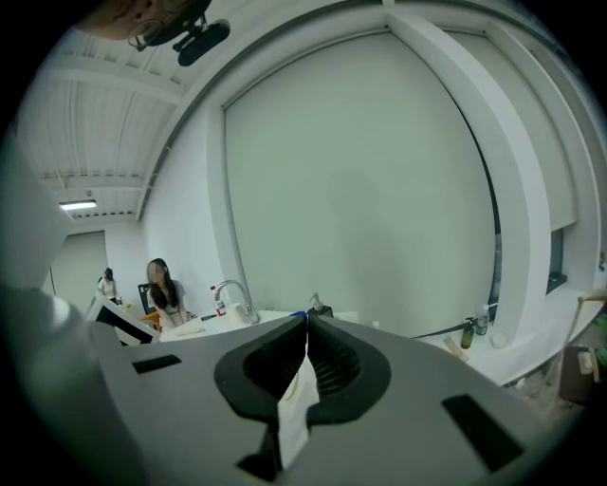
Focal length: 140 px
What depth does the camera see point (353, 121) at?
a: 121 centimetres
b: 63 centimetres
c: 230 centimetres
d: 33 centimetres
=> b
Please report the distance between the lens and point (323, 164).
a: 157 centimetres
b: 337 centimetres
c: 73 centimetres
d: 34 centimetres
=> c
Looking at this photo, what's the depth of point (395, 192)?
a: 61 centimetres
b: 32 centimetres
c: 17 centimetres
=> a
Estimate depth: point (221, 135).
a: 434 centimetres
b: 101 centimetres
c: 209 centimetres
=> b
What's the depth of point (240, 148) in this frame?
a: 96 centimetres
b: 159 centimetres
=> a
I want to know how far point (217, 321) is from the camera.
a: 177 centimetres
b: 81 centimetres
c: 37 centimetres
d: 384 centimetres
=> b
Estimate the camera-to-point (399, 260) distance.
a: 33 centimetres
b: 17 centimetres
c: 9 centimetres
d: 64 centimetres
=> d
